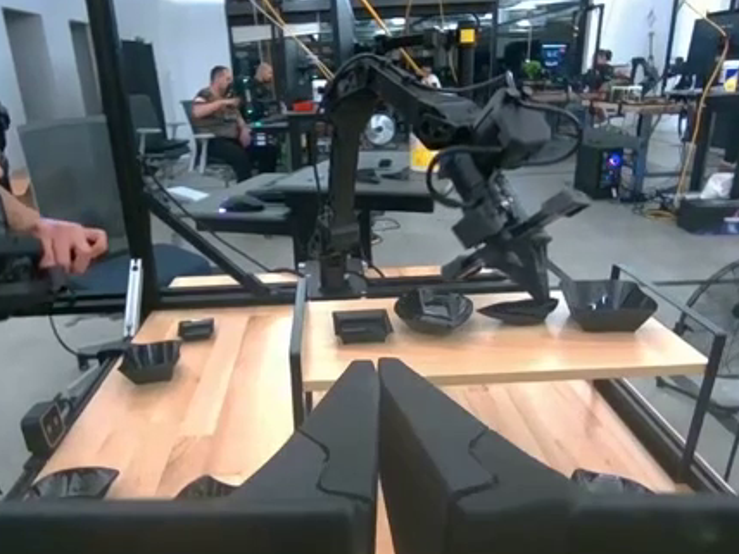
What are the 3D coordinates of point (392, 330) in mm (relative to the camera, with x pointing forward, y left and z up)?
(604, -23, -57)

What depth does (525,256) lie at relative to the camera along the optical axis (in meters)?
0.649

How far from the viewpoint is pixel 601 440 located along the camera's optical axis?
67.7 cm

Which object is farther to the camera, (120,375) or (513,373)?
(120,375)

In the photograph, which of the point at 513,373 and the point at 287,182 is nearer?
the point at 513,373

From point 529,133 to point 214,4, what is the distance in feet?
17.002

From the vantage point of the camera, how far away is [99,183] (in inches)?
84.69

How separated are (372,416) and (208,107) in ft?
15.509

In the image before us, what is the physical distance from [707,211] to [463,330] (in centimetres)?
390.0

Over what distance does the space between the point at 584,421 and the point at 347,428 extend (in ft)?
2.324

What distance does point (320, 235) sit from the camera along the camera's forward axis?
104.3 cm

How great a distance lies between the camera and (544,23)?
5299mm

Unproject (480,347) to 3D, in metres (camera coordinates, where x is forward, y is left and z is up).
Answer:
(0.582, -0.112, -0.073)

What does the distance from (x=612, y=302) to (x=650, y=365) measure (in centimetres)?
9.5

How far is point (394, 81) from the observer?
771 millimetres

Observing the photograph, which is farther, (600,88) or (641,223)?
(600,88)

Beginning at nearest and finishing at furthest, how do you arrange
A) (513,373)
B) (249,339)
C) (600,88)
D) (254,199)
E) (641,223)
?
(513,373), (249,339), (254,199), (641,223), (600,88)

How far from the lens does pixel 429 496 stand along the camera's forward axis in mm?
71

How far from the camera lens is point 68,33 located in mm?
5784

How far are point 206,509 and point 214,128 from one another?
473.5 cm

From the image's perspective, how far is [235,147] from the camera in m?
4.382

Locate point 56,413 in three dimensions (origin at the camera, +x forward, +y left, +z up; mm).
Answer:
(691, 407, -177)

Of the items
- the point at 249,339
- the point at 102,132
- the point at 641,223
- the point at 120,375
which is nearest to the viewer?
the point at 120,375
